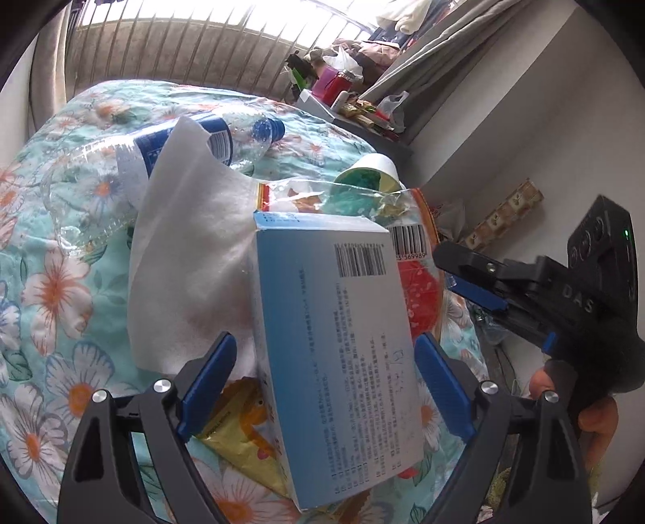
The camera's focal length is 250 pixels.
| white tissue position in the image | <190, 258> |
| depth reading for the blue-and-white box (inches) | 4.0 |
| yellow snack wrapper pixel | <238, 435> |
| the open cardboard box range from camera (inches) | No open cardboard box in view |
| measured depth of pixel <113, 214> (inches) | 5.2 |
